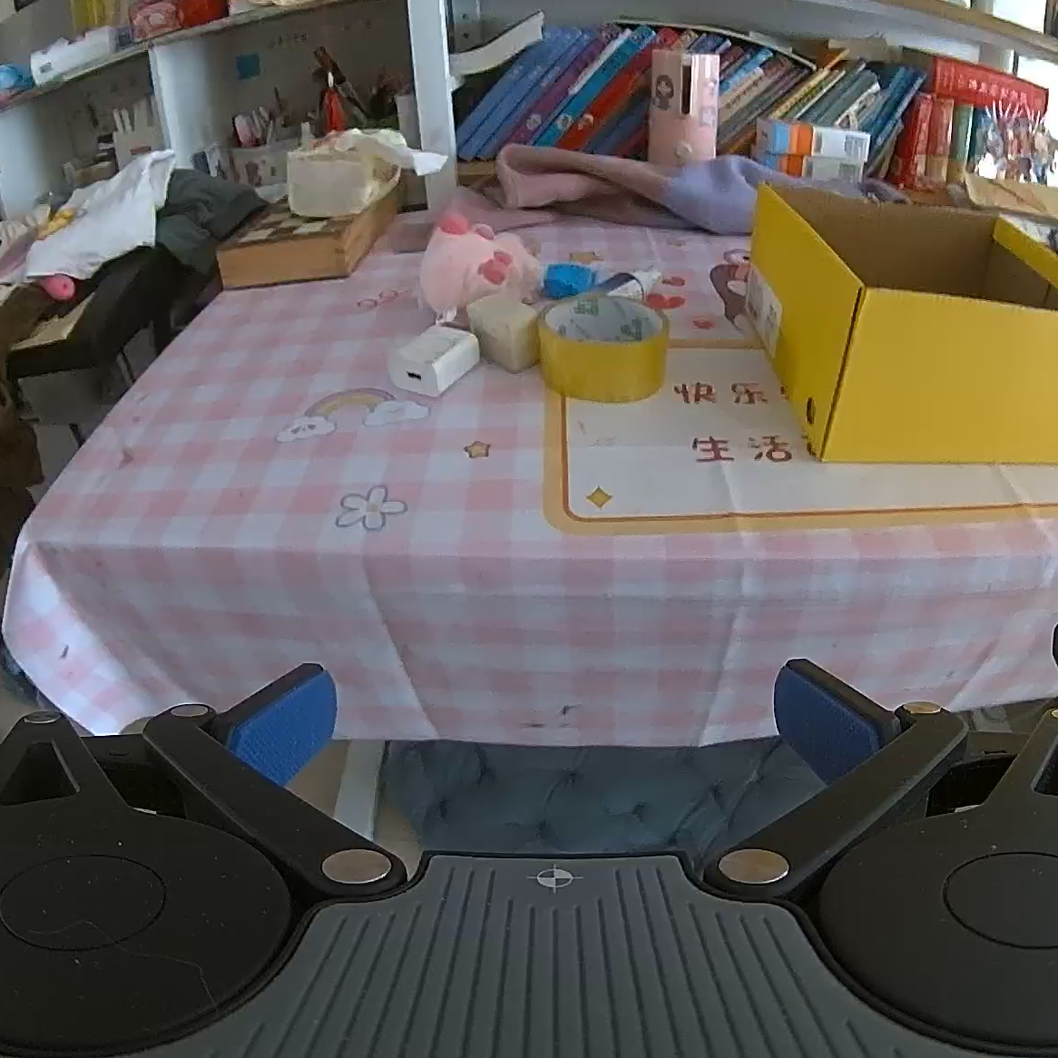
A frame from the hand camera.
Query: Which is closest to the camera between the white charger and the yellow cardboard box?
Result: yellow cardboard box
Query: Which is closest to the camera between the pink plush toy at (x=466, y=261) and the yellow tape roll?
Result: yellow tape roll
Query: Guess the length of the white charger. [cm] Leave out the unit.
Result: 6.5
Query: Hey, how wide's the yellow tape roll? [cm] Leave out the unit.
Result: 8.6
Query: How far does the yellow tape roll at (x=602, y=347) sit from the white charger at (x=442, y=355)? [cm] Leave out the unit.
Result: 11.1
